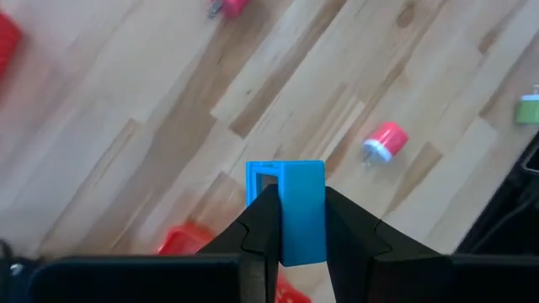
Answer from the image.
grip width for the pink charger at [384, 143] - 33 millimeters.
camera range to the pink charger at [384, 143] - 290 millimeters.
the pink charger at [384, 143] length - 56 millimeters.
